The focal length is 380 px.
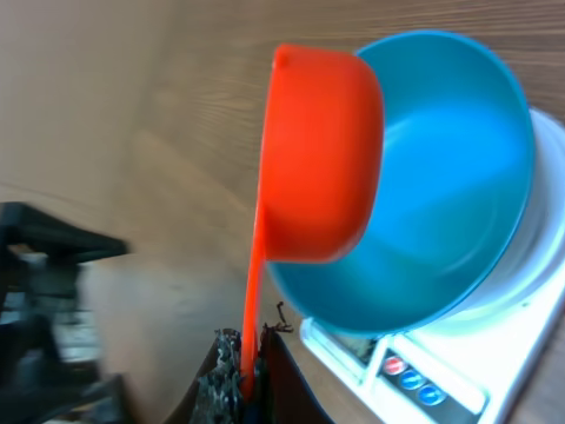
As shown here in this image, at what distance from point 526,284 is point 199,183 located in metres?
0.453

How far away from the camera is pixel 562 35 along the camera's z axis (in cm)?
25.2

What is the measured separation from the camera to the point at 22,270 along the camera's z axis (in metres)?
0.241

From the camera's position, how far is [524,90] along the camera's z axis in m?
0.261

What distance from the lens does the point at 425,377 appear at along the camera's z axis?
243 mm

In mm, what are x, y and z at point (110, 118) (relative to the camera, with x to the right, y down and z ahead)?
(-386, -210, 830)

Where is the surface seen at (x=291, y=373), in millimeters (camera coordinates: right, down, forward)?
(1, 29, 69)

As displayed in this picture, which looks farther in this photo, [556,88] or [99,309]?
[99,309]

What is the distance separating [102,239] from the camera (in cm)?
26.4

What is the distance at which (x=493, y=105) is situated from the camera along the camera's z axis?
0.695 ft

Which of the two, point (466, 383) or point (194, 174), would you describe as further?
point (194, 174)

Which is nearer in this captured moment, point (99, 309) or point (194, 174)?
point (194, 174)

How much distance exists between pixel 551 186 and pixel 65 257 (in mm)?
301

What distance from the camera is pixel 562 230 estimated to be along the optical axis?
0.194 meters

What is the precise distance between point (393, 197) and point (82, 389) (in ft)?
0.757

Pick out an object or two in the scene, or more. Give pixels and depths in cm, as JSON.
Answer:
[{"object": "bowl", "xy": [451, 177], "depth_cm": 24.1}, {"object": "scoop", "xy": [320, 153], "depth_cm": 9.0}]

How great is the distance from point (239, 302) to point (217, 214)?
0.435 ft

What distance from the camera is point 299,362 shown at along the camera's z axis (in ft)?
1.133
